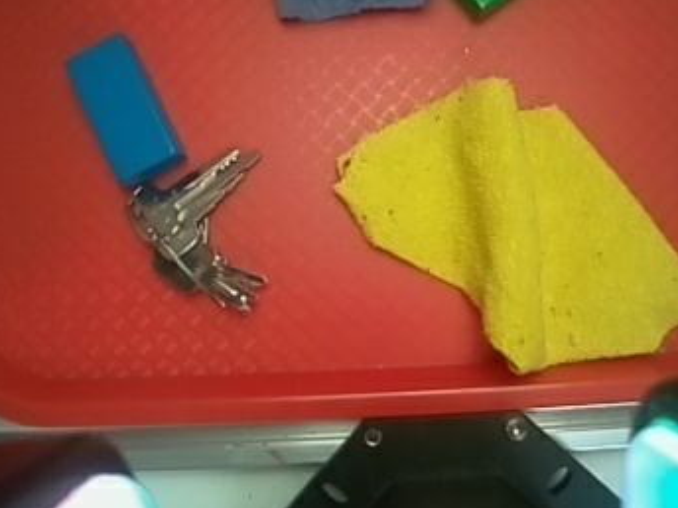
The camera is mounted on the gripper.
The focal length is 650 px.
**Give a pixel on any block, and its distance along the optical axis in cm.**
(125, 109), 28.4 centimeters

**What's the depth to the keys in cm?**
~28.5 centimeters

